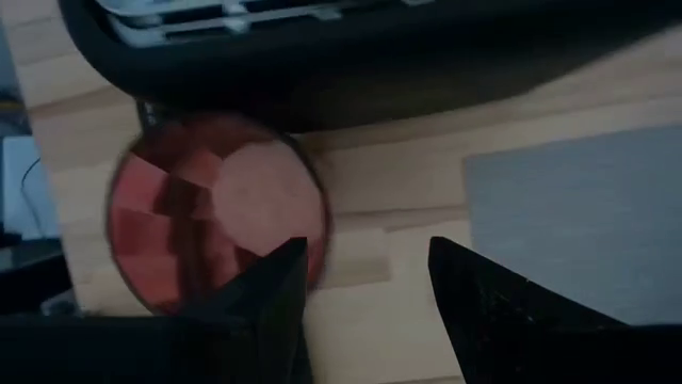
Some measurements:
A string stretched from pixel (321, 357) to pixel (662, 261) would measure 11.8 inches.
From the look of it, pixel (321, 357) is 12.6 inches from the camera.
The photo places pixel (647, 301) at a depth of 11.2 inches.
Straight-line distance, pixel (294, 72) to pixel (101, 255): 12.2 inches.
